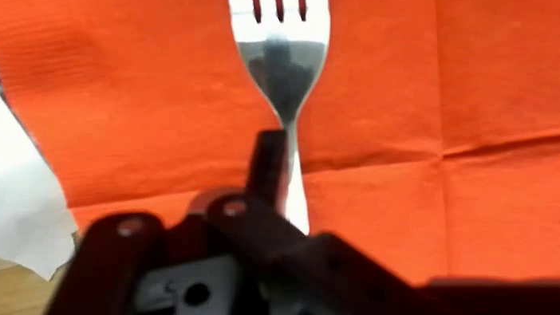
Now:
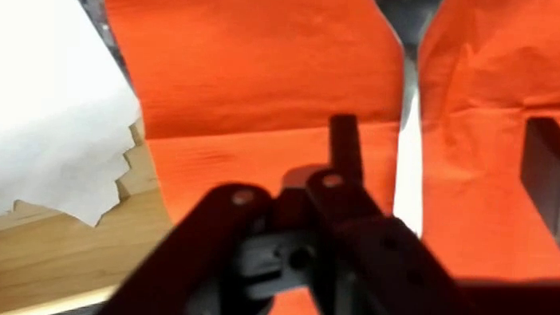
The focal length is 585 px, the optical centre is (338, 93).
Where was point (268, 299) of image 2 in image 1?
on the gripper
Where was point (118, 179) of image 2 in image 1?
[74, 233]
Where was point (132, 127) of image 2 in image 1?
hidden
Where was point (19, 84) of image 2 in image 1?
out of view
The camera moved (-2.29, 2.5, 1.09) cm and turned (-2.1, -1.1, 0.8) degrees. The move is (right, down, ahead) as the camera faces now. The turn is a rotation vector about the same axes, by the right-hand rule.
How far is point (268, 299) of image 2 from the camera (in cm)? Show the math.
In image 1: it moves with the camera, so can't triangulate
Depth: about 12.0 cm
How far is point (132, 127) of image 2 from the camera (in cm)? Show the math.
In image 1: hidden, so can't triangulate
Depth: about 38.1 cm
